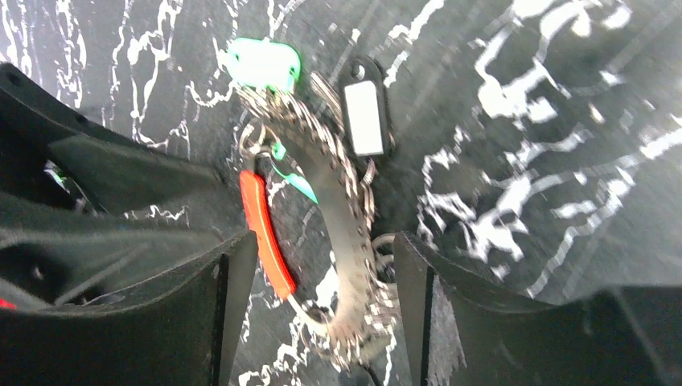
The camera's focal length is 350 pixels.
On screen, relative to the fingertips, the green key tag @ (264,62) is higher.
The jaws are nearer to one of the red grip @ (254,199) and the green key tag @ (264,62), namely the red grip.
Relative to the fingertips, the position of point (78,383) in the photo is lower.
